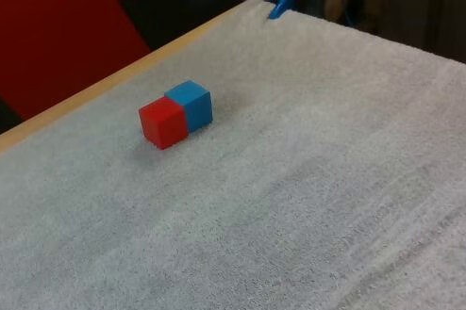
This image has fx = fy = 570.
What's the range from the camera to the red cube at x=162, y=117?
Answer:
Maybe 64.9 cm.
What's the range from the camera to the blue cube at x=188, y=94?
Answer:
Maybe 67.1 cm.
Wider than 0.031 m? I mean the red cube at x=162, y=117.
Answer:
Yes
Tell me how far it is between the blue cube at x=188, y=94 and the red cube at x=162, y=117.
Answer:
That's roughly 4.8 cm.
